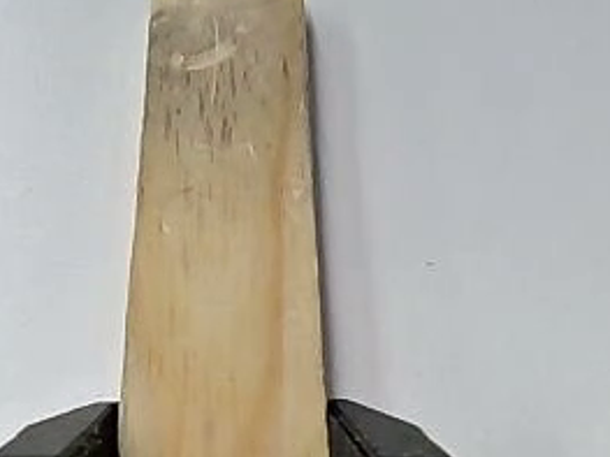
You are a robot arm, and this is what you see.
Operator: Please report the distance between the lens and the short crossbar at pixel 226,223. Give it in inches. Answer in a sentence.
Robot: The short crossbar at pixel 226,223 appears at a camera distance of 4.2 inches.
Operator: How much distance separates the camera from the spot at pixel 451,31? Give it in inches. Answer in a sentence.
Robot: The z-distance from the camera to the spot at pixel 451,31 is 6.1 inches.
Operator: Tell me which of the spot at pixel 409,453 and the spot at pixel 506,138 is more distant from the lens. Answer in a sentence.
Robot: Given the spot at pixel 409,453 and the spot at pixel 506,138, the farther one from the lens is the spot at pixel 506,138.
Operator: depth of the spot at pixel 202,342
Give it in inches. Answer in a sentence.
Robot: The distance from the camera to the spot at pixel 202,342 is 3.7 inches.
